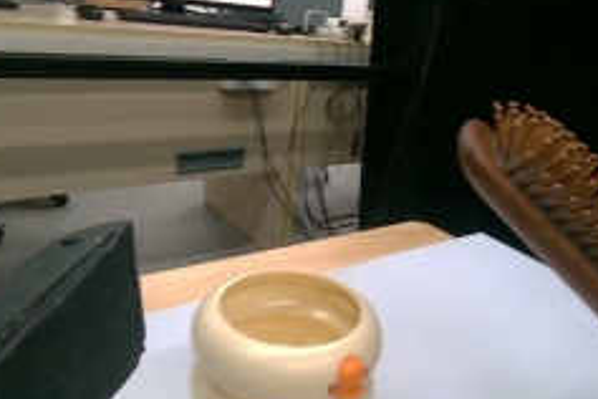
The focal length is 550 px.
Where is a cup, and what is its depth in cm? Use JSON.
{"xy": [286, 390], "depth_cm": 25.8}
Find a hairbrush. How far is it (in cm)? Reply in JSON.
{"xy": [574, 228], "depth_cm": 22.4}
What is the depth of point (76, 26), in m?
1.245
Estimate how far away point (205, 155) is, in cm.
158.0
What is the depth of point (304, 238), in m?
1.867
